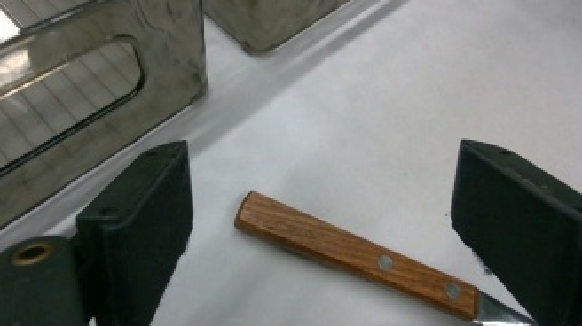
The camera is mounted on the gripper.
Could you tell me the width of the knife handle at (268, 220)? Answer: roughly 0.5 inches
Measure the knife handle at (268, 220) for me, longest side. Answer: About 3.8 inches.
What is the distance between the camera and the knife handle at (268, 220)? Answer: I'd say 6.1 inches.
